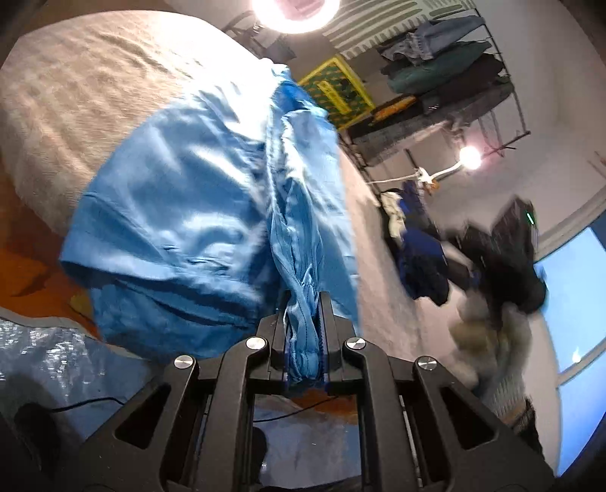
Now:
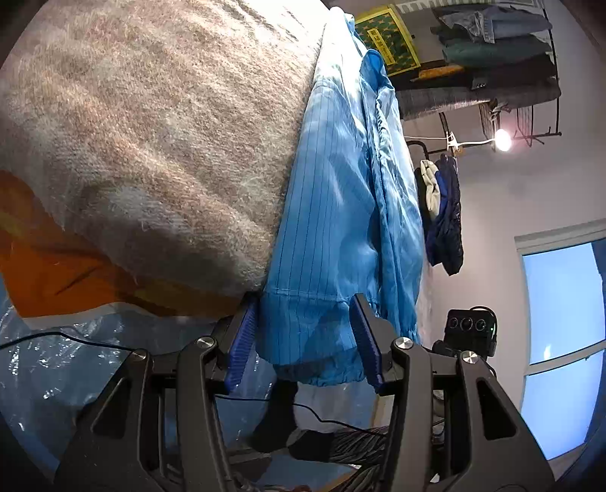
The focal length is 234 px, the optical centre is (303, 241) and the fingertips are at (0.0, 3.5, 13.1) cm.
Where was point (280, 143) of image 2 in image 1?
[131, 131]
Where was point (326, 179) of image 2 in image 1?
[147, 140]
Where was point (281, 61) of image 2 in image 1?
[164, 89]
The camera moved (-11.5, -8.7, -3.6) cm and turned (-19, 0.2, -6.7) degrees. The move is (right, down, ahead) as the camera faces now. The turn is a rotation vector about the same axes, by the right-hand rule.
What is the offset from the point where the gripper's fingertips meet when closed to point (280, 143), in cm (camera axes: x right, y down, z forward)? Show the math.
Match in image 1: (131, 131)
Lens distortion: too large to triangulate
Depth by eye ≈ 13.5 cm
Right of the camera ≈ -1.4 cm
Down from the camera ≈ -6.0 cm
From the fingertips = (right, down, depth) - fingertips = (-1.4, -6.0, 13.5) - (0.0, 3.5, 13.1) = (-1.4, -9.5, 0.4) cm
Is that point where the fingertips would close? no
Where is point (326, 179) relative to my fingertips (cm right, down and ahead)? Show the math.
Match in image 1: (147, 140)
Lens distortion: too large to triangulate
Depth by eye ≈ 13.4 cm
Right of the camera = (x - centre x) × depth / focal length = (326 - 303) × 13.4 / 234 = 1.3 cm
Down from the camera = (y - centre y) × depth / focal length = (179 - 241) × 13.4 / 234 = -3.6 cm
From the fingertips = (right, down, depth) - fingertips = (1.3, -3.6, 13.4) - (0.0, 3.5, 13.1) = (1.3, -7.1, 0.3) cm
Is that point where the fingertips would close? no
